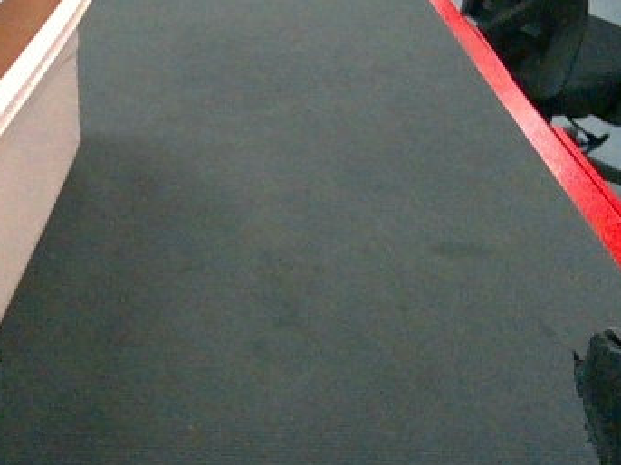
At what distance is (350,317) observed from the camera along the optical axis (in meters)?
0.445

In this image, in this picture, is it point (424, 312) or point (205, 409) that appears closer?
point (205, 409)

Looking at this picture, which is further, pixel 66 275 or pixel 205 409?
pixel 66 275

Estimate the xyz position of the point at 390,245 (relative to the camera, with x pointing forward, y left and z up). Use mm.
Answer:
(510, -53, -8)

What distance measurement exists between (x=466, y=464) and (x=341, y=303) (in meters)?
0.122

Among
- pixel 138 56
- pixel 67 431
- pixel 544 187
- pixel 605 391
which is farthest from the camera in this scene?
pixel 138 56

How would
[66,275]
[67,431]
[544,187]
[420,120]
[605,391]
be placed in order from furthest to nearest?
[420,120] > [544,187] > [66,275] > [67,431] > [605,391]

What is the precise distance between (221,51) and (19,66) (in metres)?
0.463

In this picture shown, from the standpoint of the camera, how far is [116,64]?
74.9 centimetres

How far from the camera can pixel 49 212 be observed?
0.484 metres

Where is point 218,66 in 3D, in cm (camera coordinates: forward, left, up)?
(76.5, 9.8, 17.7)

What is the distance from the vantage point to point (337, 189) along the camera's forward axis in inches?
22.34

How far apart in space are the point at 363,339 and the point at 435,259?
0.097 m

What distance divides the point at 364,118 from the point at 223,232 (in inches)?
8.98

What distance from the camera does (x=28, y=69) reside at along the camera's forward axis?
351 millimetres

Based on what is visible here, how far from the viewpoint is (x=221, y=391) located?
389 millimetres

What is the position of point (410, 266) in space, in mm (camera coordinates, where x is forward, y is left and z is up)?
(492, -64, -22)

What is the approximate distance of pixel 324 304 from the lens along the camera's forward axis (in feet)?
1.483

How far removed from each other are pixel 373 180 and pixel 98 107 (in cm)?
26.9

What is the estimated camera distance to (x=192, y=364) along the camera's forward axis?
1.319ft

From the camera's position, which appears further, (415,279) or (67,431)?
(415,279)

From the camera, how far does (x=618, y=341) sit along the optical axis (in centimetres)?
10.7

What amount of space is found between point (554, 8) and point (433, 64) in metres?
0.996
